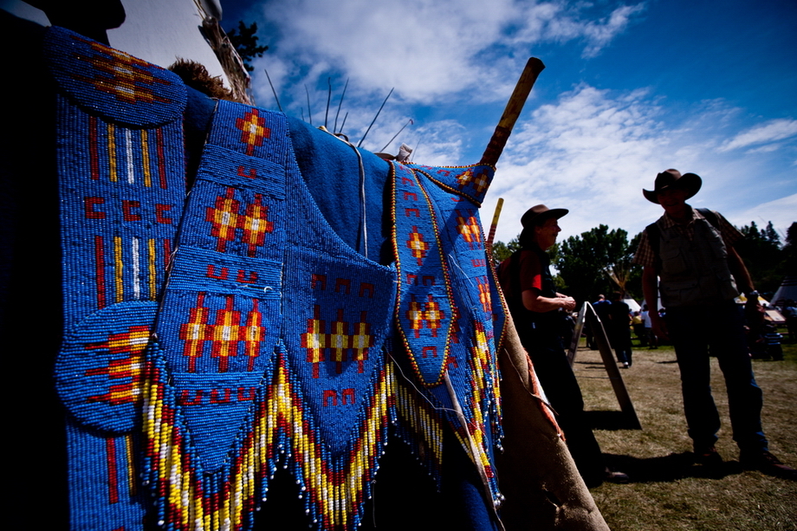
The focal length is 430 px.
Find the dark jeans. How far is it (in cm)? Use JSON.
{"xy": [564, 398], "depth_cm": 251.3}
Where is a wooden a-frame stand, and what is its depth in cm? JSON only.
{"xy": [606, 361], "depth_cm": 346.9}
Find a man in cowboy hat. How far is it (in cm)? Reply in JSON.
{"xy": [546, 337], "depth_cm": 256.9}
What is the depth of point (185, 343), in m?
1.12
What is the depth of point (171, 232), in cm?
116.7
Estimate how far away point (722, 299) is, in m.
2.73
